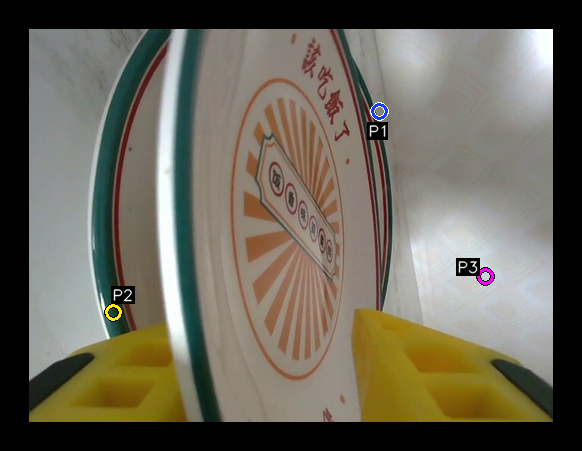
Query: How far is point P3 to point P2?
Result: Approximately 0.351 meters
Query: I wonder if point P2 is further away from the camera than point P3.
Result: No
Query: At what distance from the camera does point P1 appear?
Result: Approximately 0.284 meters
